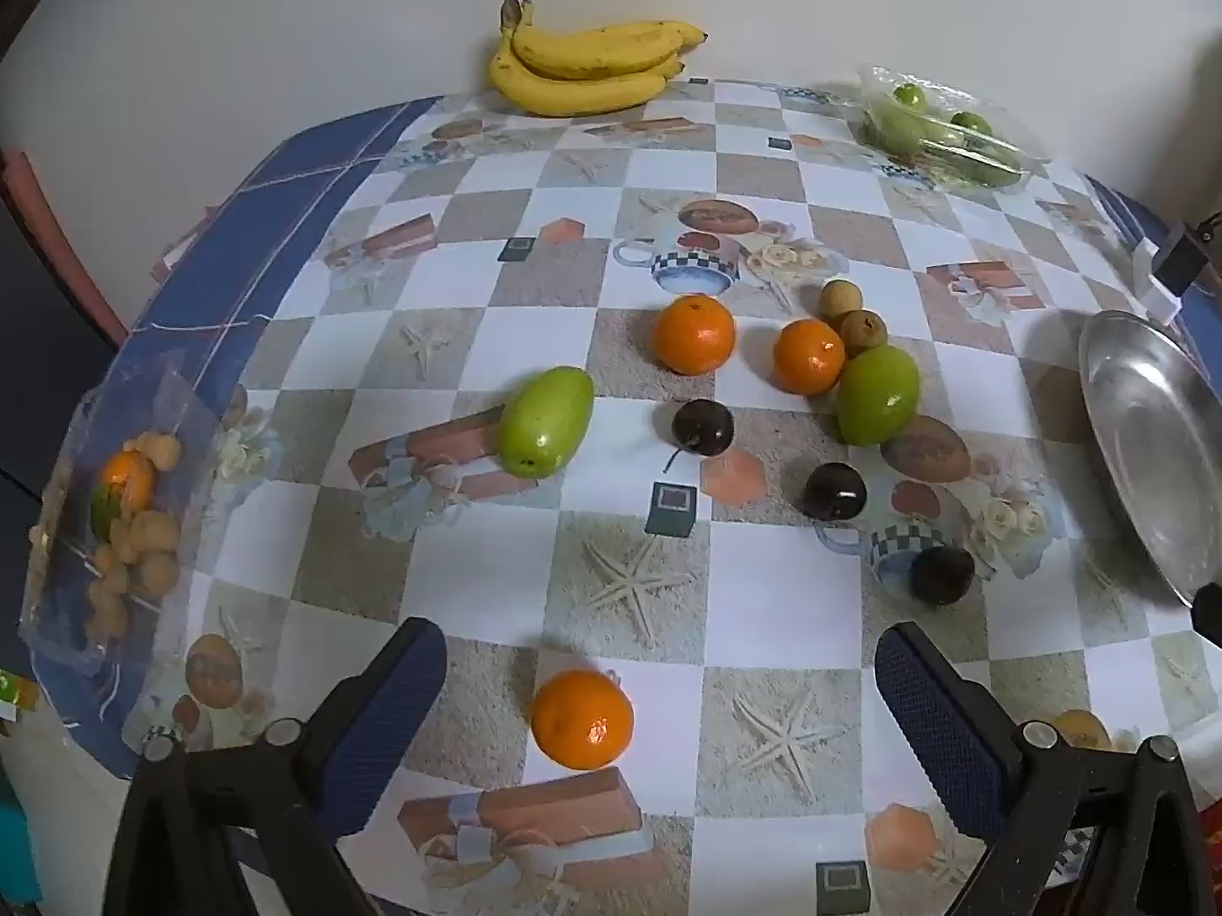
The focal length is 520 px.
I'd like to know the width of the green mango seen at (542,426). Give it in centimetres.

Approximately 3.6 cm.

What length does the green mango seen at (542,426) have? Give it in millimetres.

Approximately 53 mm.

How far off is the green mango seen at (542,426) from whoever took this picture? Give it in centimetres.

Approximately 21.2 cm.

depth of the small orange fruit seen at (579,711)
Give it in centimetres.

Approximately 16.0 cm.

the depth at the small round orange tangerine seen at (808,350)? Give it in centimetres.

Approximately 23.3 cm.

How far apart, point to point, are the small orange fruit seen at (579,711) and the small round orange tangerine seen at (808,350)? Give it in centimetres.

Approximately 18.4 cm.

